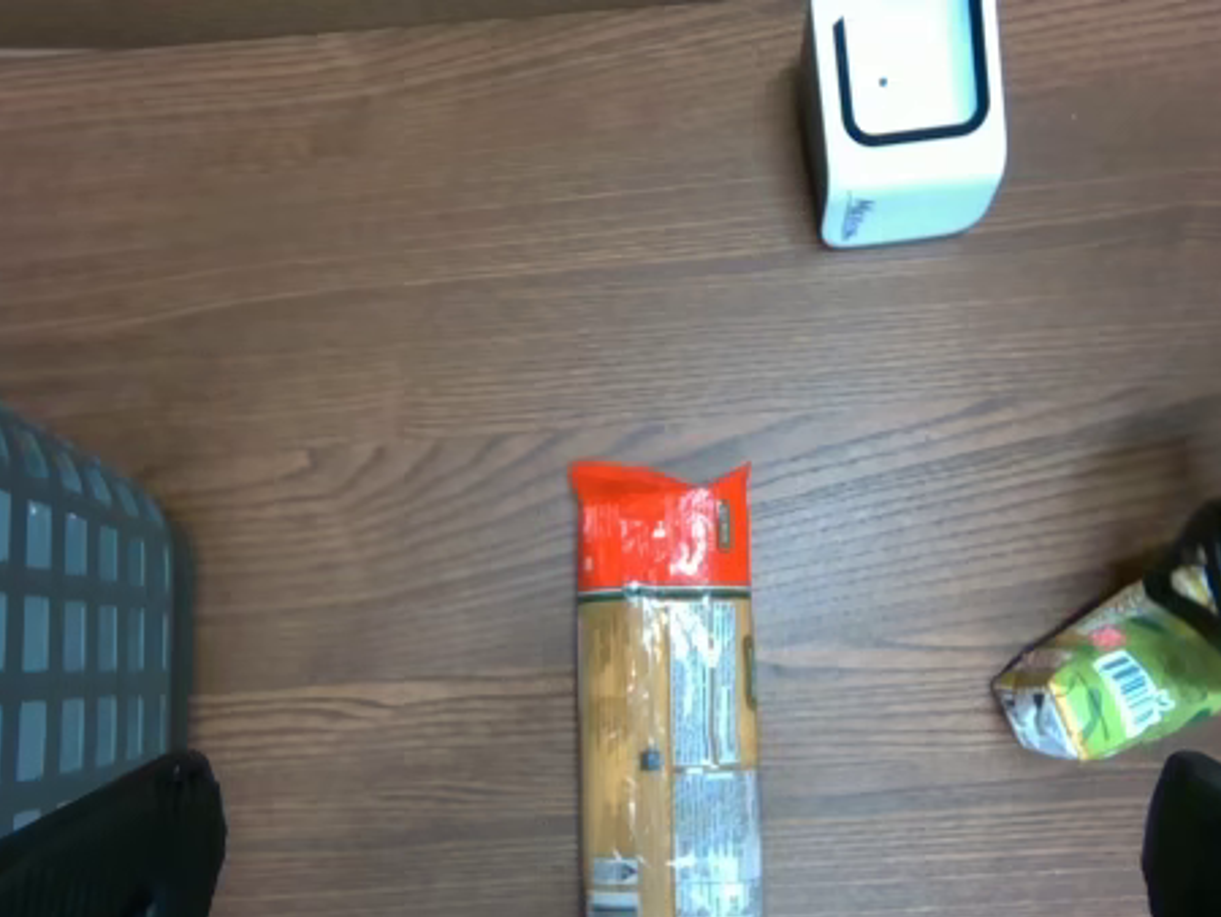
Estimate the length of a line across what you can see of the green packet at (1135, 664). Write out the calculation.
Physical size ≈ 6.2 cm
Opposite edges: (1107, 603), (1168, 733)
Size in the image = √((1168 - 1107)² + (733 - 603)²) = 144 px
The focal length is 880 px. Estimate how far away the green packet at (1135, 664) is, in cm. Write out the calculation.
Depth = focal length · physical size / size in the image = 880 · 6.2 / 144 = 37.9 cm
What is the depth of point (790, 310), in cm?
48.2
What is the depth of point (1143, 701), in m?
0.377
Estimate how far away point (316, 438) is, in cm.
47.1
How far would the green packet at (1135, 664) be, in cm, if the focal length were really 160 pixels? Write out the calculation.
Depth = focal length · physical size / size in the image = 160 · 6.2 / 144 = 6.9 cm
